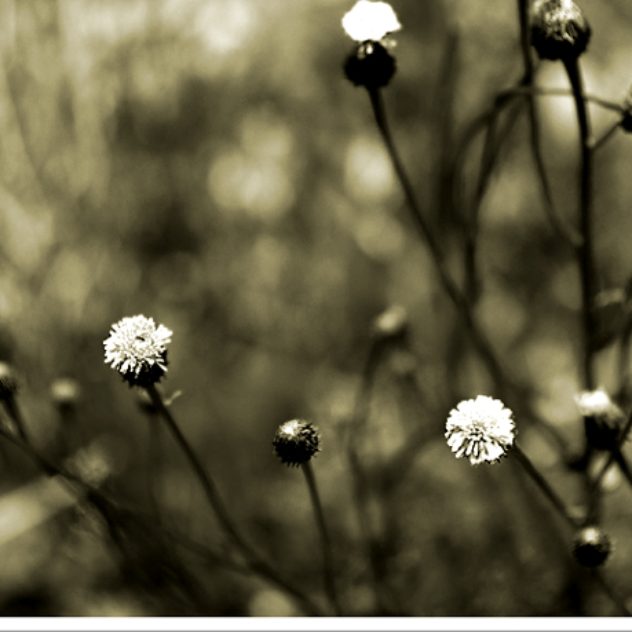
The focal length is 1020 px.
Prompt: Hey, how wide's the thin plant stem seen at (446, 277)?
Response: 0.1 inches

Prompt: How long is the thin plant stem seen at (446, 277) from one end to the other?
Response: 3.6 inches

